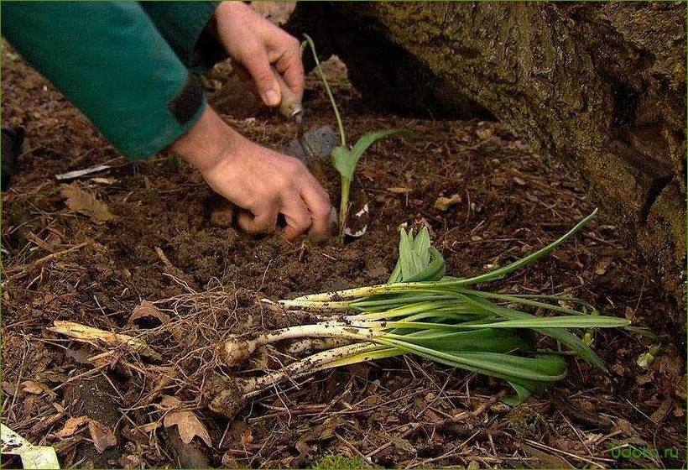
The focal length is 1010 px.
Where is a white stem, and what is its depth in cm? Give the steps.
Location: (293, 332)
Edges: (224, 349), (377, 331)
Apparent size = √((377 - 224)² + (349 - 331)²) = 154 px
True size ≈ 12.7 cm
Distance = focal length × true size / apparent size = 1010 × 12.7 / 154 = 83.3 cm
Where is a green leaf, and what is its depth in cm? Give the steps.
Location: (490, 362)
Edges: (371, 340), (565, 373)
Apparent size = √((565 - 371)² + (373 - 340)²) = 197 px
True size ≈ 15.7 cm
Distance = focal length × true size / apparent size = 1010 × 15.7 / 197 = 80.5 cm
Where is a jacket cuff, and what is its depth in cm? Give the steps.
Location: (168, 124)
Edges: (127, 158), (202, 91)
Apparent size = √((202 - 127)² + (158 - 91)²) = 101 px
True size ≈ 8.9 cm
Distance = focal length × true size / apparent size = 1010 × 8.9 / 101 = 89.0 cm
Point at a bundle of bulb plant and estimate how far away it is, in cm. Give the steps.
Location: (436, 324)
Edges: (225, 344), (624, 321)
Apparent size = √((624 - 225)² + (344 - 321)²) = 400 px
True size ≈ 33.2 cm
Distance = focal length × true size / apparent size = 1010 × 33.2 / 400 = 83.8 cm
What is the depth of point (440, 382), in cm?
83.8
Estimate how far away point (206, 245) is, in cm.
95.6
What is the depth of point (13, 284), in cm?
92.2
